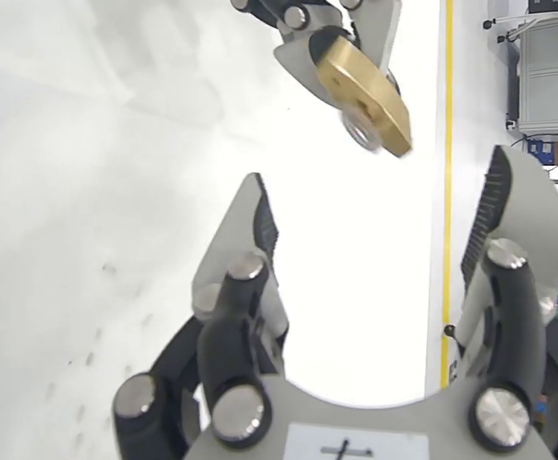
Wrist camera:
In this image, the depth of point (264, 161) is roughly 29 cm.
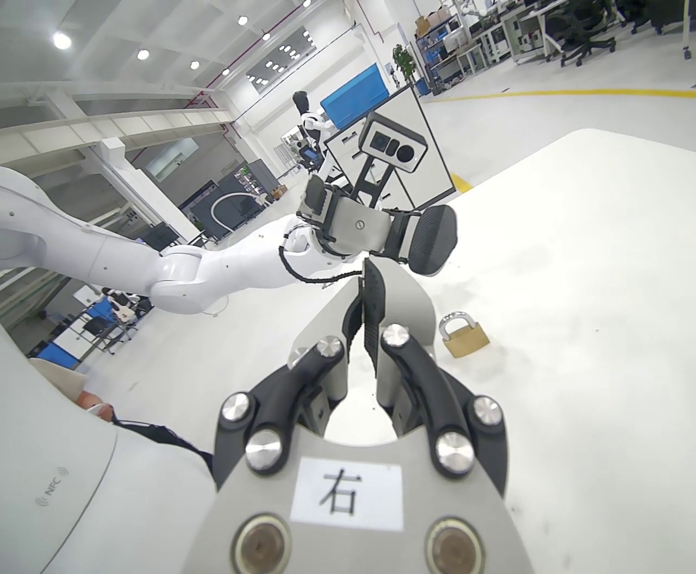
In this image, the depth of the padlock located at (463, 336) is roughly 28 cm.
